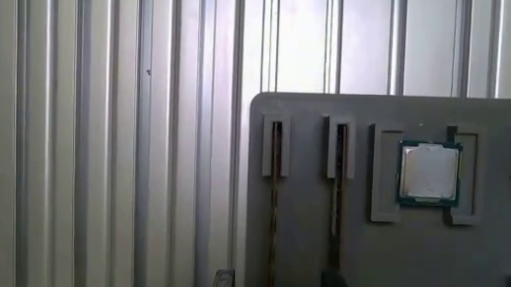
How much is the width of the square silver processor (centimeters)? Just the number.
3.2

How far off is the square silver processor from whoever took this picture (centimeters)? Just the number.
22.3

